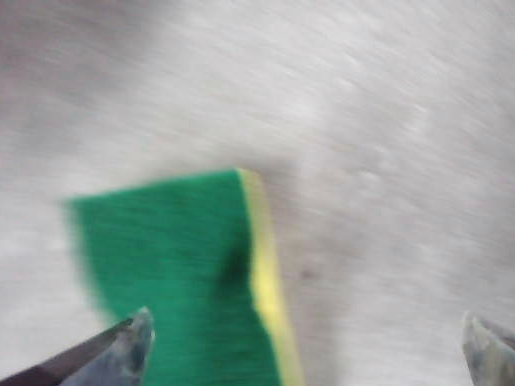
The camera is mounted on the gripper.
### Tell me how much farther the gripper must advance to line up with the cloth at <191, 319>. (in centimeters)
3.5 cm

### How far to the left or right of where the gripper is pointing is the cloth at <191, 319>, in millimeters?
left 45 mm

